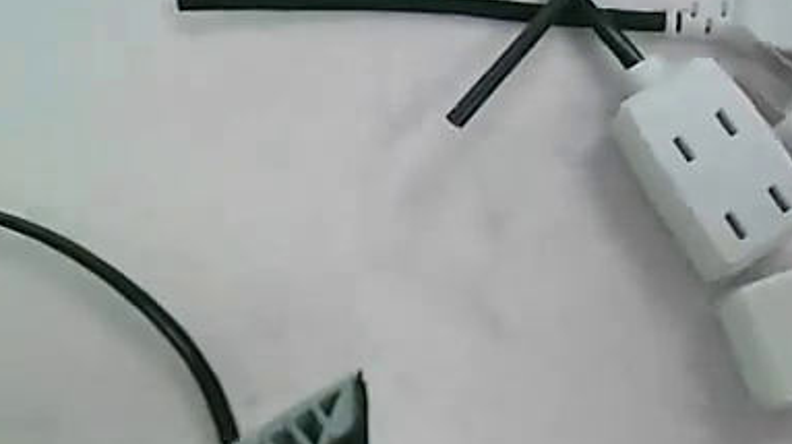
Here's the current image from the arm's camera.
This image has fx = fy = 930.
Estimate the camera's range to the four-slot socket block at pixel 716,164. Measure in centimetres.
About 21.9 centimetres.
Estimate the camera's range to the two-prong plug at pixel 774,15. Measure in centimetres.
About 23.4 centimetres.
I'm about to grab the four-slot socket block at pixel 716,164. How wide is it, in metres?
0.033 metres wide.
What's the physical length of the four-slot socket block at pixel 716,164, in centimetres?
Somewhere around 5.3 centimetres.
